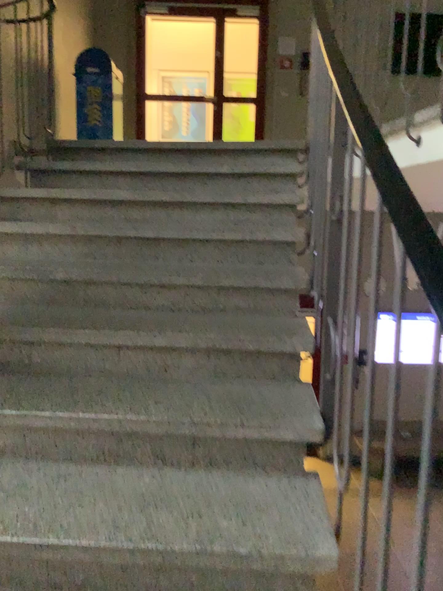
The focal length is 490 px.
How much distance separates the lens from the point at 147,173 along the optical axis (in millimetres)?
2746

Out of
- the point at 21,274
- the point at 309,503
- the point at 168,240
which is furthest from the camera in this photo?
the point at 168,240

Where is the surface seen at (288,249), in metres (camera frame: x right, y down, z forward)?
(0.31, -0.18, 2.23)

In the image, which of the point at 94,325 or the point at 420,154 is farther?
the point at 420,154

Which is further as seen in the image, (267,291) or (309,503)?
(267,291)

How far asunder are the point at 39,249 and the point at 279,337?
4.18 feet

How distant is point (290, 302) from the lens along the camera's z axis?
6.14ft

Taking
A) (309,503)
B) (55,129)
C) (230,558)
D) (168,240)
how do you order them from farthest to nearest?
(55,129), (168,240), (309,503), (230,558)

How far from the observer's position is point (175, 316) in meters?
1.83

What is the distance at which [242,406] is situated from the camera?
1453mm

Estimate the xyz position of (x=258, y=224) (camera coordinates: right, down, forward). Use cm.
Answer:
(18, -31, 236)

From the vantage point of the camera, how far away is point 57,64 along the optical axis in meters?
3.46

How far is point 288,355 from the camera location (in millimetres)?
1598

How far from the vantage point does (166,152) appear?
2.75 metres

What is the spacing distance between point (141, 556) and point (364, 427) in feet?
1.88

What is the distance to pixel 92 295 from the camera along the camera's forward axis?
1967 mm

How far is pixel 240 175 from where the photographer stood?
265 centimetres

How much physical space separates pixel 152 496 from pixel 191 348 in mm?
508

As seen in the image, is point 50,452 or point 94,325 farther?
point 94,325

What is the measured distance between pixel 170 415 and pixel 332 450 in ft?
1.48

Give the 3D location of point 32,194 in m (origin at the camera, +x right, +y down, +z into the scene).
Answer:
(-1.02, -0.52, 2.66)

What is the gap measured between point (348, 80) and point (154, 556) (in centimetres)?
141

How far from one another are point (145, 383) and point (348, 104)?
1.05 m
